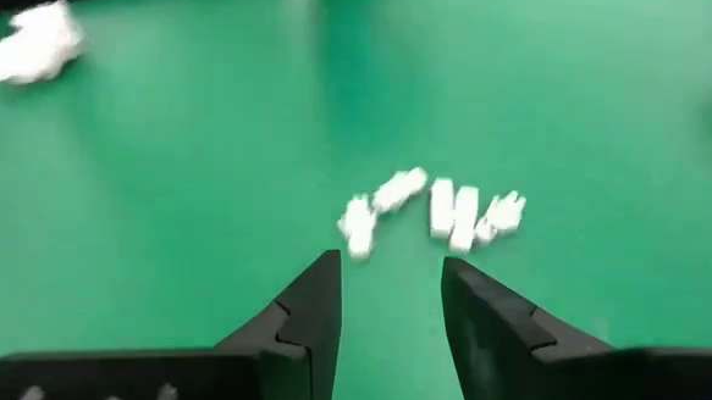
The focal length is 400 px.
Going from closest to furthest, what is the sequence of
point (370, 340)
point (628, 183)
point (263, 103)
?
point (370, 340) < point (628, 183) < point (263, 103)

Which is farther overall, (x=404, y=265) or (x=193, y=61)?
(x=193, y=61)

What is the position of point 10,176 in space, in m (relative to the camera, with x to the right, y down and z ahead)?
(-0.241, -0.017, 0.271)

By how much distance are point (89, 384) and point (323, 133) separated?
0.838ft

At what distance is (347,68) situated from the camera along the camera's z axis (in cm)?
32.2

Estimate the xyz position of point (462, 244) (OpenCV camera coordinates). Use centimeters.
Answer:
(5.9, 2.5, 21.9)

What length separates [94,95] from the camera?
1.039 feet

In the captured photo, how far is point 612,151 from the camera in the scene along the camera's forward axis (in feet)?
0.854

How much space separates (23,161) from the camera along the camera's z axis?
0.913ft

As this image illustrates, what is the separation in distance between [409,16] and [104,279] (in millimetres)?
319

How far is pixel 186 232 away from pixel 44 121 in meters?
0.172

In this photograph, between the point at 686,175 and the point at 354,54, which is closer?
the point at 686,175

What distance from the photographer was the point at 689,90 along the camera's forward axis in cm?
29.1

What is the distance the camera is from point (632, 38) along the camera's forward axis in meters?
0.331

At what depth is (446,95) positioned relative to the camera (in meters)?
0.299

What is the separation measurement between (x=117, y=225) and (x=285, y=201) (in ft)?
0.344

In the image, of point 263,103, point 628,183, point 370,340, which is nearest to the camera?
point 370,340

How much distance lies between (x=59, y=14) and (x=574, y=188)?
1.419ft

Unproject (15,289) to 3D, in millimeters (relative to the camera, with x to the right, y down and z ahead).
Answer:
(-194, 51, 220)

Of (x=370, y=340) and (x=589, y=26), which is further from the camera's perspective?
(x=589, y=26)

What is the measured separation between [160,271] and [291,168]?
0.101 meters

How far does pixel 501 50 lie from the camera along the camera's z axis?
327mm

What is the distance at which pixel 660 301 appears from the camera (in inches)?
7.85
